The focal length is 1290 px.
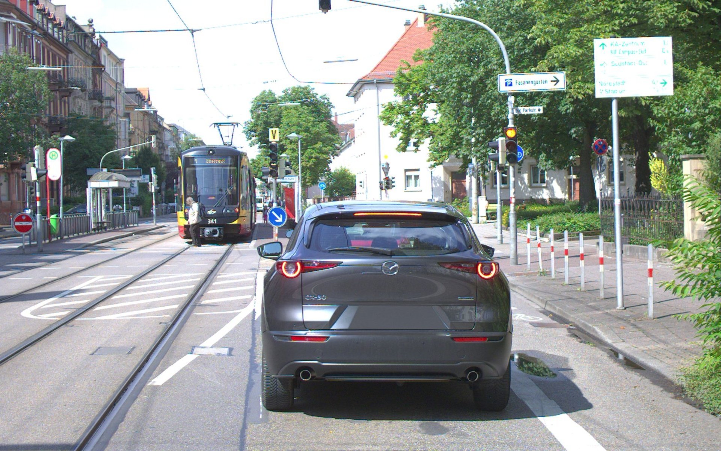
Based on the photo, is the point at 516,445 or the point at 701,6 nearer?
the point at 516,445

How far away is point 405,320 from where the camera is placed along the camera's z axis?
876cm

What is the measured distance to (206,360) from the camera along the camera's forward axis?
12.3m

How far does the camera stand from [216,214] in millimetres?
43110

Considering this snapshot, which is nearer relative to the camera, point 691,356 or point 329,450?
point 329,450

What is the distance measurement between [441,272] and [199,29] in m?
23.9

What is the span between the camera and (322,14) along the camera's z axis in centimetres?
3189

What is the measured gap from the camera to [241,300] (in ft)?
64.4

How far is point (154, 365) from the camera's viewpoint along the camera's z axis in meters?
12.0

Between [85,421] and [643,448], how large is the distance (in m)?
3.77

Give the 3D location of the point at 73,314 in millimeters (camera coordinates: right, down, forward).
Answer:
(-3883, 1258, 17557)

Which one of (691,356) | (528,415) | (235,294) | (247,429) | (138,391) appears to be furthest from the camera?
(235,294)

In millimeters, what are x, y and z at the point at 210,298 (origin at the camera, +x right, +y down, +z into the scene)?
(-2240, 1178, 19573)

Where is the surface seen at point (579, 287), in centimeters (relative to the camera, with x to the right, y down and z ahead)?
(359, 108, 2089)

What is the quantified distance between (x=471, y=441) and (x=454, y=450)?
41 cm

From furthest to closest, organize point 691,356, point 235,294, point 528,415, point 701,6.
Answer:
point 701,6 > point 235,294 > point 691,356 > point 528,415

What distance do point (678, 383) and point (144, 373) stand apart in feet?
15.3

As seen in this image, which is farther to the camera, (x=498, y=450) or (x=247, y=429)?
(x=247, y=429)

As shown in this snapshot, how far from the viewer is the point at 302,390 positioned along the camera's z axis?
9178 mm

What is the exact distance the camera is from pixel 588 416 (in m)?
9.58

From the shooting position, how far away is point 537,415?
30.3 feet

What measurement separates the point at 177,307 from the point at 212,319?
6.22ft

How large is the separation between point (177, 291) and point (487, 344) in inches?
516
